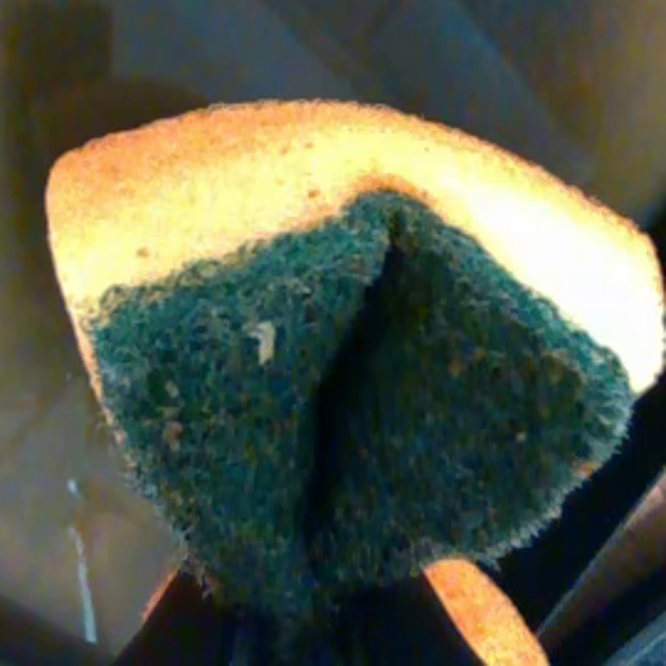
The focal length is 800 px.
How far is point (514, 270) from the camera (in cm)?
6.2
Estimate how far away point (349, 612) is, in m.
0.068
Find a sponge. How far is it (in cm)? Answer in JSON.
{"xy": [366, 304], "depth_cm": 6.7}
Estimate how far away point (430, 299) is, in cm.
6.3
